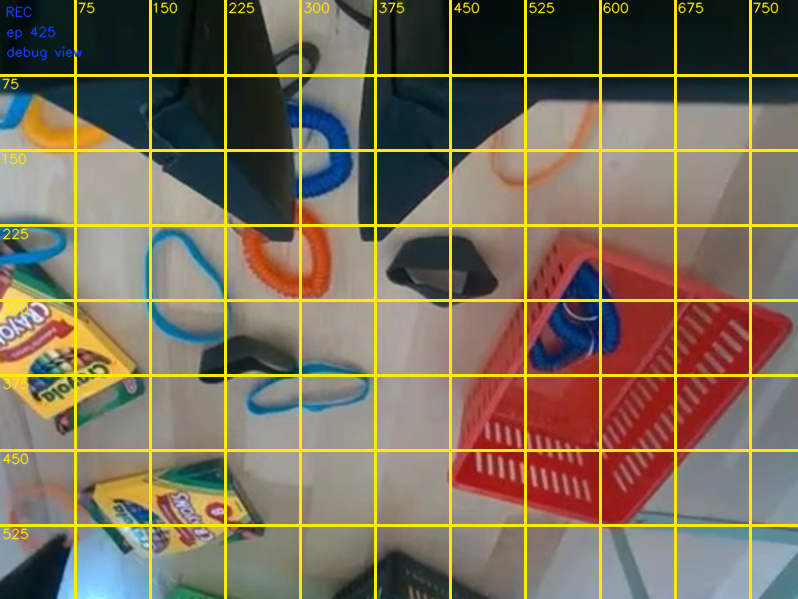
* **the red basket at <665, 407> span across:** 11 cm
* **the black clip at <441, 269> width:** 4 cm
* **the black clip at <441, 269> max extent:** 5 cm
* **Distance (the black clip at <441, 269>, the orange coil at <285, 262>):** 8 cm
